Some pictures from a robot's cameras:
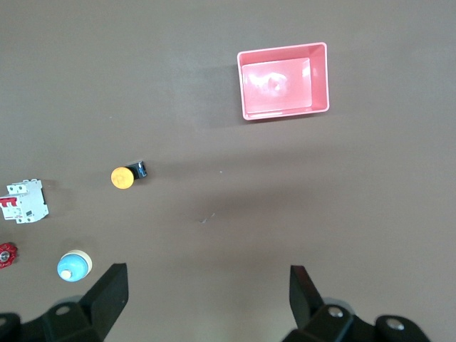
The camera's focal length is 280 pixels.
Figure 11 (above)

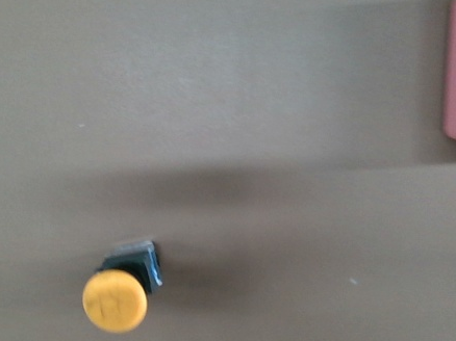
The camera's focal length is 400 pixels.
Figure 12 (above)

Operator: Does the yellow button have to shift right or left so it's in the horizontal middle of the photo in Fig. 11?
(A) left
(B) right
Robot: (B)
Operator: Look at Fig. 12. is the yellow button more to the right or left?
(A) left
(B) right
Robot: (A)
